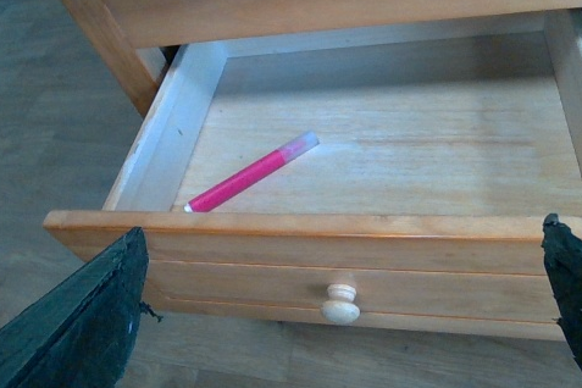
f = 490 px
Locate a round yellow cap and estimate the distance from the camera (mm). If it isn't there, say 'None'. None
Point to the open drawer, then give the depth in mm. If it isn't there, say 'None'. (394, 242), 249 mm
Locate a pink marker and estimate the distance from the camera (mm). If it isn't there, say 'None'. (250, 173), 421 mm
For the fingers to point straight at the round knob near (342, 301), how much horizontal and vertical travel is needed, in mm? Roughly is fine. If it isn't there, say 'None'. Right: 19 mm / down: 164 mm.
